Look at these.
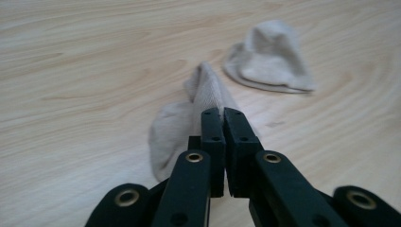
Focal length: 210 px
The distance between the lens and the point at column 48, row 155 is 15.5 centimeters.
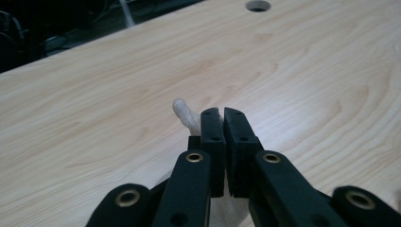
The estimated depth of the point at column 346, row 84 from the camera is 27.3 centimeters.
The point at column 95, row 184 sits 21.8 centimeters from the camera.
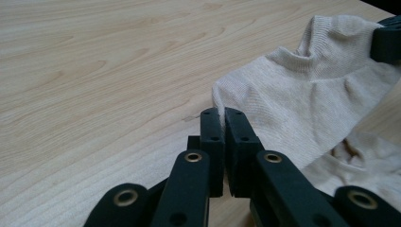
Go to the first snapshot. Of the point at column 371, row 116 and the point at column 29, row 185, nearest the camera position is the point at column 29, row 185.
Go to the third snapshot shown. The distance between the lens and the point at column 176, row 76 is 21.7 centimeters.
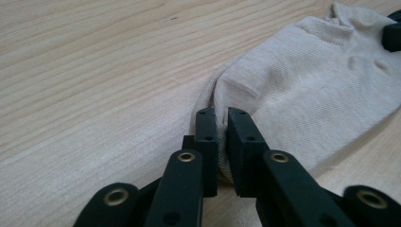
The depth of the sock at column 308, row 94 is 11.6 centimeters.
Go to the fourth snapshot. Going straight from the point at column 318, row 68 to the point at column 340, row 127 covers 4.5 centimeters.
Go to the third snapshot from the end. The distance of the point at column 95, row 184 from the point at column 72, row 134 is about 8.0 centimeters.
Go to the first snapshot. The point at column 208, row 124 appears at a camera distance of 9.1 centimeters.
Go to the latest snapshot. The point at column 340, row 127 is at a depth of 10.5 centimeters.
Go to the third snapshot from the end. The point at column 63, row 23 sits 146.9 centimeters from the camera.
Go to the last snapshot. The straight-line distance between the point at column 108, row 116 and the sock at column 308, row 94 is 11.4 centimeters.
